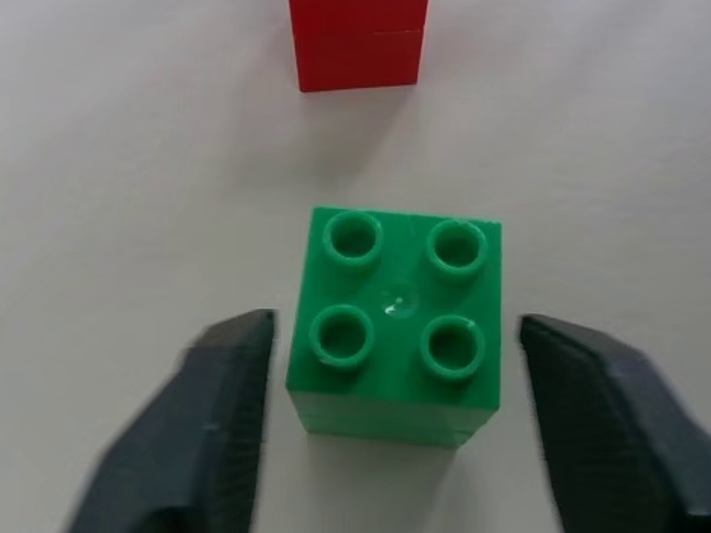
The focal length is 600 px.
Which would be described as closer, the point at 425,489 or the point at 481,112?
the point at 425,489

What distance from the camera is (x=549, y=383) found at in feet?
0.296

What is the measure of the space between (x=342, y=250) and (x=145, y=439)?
0.154ft

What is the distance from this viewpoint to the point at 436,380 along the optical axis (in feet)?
0.297

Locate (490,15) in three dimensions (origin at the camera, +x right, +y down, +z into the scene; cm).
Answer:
(3.9, -7.1, 17.3)

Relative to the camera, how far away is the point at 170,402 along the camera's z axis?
0.069m

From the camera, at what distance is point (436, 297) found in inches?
3.75

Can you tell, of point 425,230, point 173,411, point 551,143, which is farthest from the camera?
point 551,143

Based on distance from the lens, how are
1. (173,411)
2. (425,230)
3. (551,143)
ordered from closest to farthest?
(173,411) < (425,230) < (551,143)

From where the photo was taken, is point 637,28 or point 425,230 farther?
point 637,28

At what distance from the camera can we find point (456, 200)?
0.146m

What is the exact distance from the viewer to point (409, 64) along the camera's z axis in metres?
0.160

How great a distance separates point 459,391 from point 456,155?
79mm

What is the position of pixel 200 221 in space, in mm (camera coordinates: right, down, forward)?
(-38, -11, 149)

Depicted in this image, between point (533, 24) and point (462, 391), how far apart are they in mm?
123

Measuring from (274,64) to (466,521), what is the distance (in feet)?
0.424

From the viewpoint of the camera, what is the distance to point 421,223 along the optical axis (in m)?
0.099

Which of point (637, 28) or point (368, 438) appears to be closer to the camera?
point (368, 438)

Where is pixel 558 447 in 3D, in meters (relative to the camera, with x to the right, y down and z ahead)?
(0.029, 0.026, 0.085)

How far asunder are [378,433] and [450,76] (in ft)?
0.327

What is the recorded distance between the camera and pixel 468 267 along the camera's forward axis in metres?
0.093

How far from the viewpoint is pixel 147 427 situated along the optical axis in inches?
2.58
